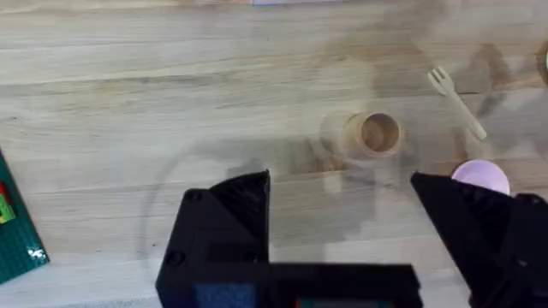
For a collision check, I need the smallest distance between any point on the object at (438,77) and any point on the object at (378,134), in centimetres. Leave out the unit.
9.8
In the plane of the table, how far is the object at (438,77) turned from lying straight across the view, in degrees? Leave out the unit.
50
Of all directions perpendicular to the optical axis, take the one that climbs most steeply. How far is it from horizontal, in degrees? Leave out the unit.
5
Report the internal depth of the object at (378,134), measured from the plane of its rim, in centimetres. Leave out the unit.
4.9
